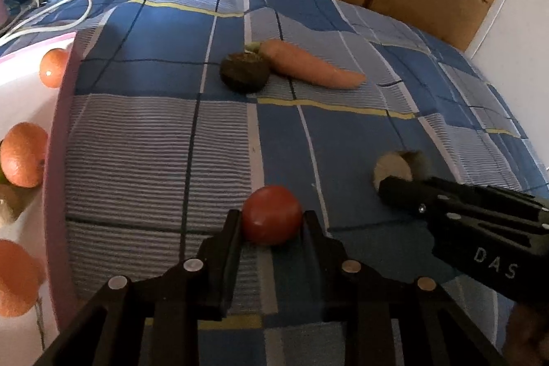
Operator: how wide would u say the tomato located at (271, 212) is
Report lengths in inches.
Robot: Around 1.1 in, I'd say.
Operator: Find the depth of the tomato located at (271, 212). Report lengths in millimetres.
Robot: It's roughly 111 mm from the lens.
